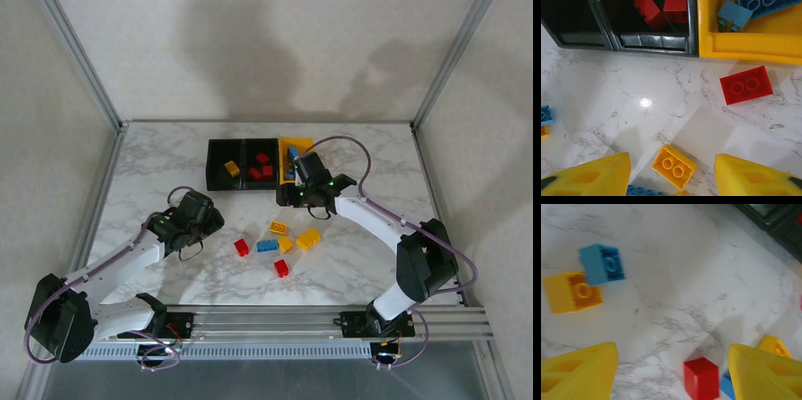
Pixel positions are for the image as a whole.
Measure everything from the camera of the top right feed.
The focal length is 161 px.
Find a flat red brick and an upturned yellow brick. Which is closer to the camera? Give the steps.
Flat red brick: at (746, 85), depth ≈ 17.6 cm
Upturned yellow brick: at (675, 166), depth ≈ 19.9 cm
Compare the depths: 17.6 < 19.9
Closer: flat red brick
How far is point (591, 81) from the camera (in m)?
0.280
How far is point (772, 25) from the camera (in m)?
0.187
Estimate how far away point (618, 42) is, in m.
0.215
